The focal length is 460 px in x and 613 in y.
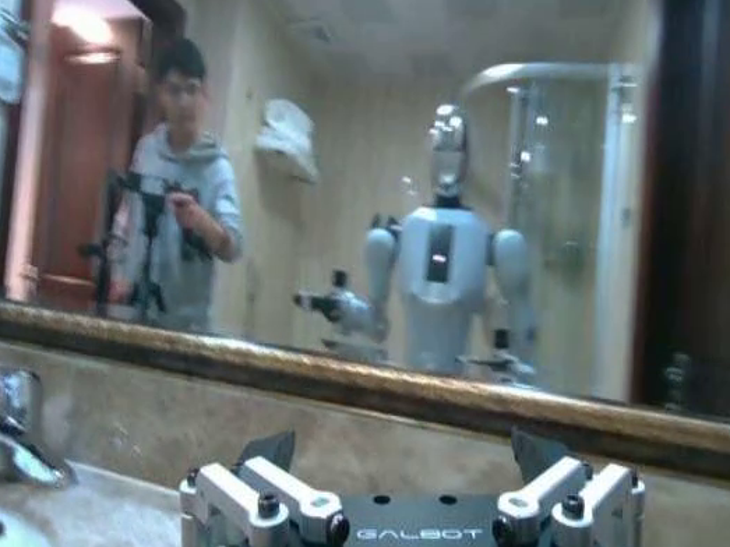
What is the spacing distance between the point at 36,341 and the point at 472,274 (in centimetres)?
99.6

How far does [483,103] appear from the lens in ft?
7.268

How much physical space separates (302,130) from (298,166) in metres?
0.139

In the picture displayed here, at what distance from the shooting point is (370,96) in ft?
8.774

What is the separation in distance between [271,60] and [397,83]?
729 millimetres

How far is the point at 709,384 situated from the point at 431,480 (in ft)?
3.292

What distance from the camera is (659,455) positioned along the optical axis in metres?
0.479

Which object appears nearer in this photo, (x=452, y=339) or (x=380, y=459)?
(x=380, y=459)

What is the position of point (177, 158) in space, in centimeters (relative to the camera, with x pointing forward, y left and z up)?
(158.5, 64.3, 29.5)

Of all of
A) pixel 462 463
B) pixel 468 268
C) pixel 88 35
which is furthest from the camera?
pixel 88 35

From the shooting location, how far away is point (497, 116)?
7.352 feet

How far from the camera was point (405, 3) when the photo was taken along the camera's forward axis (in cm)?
222.9

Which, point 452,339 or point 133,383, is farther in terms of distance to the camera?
point 452,339

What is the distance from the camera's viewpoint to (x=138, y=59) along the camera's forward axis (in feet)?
6.389

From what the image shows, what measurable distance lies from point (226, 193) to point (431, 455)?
4.189ft

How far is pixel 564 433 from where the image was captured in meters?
0.506

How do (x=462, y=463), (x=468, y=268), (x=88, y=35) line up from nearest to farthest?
(x=462, y=463), (x=468, y=268), (x=88, y=35)

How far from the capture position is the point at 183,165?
1.588 metres

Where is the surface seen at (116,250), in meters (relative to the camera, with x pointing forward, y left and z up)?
(1.444, 0.780, 0.053)

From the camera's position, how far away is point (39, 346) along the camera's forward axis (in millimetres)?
778

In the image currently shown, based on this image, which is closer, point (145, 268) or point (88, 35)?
point (145, 268)

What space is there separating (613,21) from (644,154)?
0.978 metres

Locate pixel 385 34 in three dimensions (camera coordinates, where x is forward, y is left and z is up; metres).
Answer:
(2.417, -0.109, 0.943)
